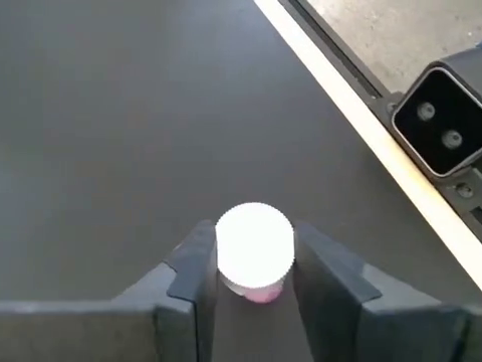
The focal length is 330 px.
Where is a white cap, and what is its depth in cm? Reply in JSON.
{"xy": [254, 242], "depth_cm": 10.2}
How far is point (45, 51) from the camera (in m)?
0.229
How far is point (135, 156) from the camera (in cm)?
18.9
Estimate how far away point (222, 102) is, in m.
0.204
